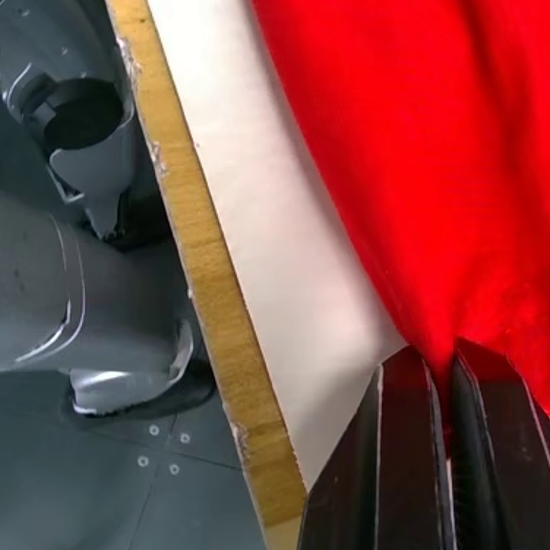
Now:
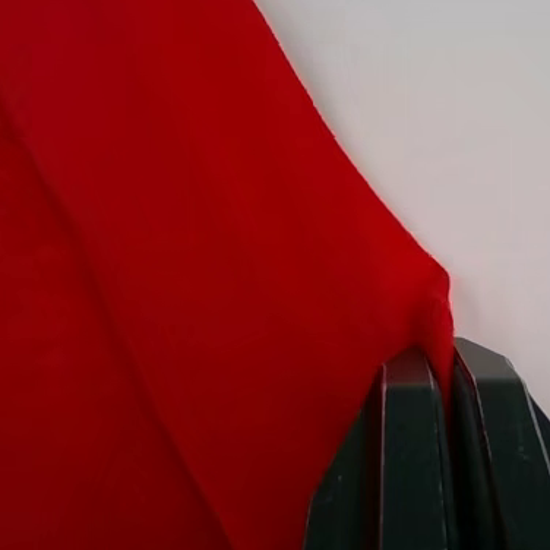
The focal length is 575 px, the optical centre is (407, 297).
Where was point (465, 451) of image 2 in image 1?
on the gripper
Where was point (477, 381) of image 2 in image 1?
on the gripper
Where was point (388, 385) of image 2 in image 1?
on the gripper
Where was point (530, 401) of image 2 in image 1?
on the gripper
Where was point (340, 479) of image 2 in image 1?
on the gripper
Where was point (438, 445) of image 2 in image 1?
on the gripper
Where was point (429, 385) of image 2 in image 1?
on the gripper
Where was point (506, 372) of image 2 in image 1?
on the gripper
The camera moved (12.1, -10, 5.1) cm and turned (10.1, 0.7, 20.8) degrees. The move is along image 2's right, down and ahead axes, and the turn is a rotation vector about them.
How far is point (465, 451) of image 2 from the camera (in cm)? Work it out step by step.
Same point in image 1: it moves with the camera, so can't triangulate
Depth by eye ≈ 7.0 cm
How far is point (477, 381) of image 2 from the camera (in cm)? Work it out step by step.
Same point in image 1: it moves with the camera, so can't triangulate
Depth by eye ≈ 7.3 cm
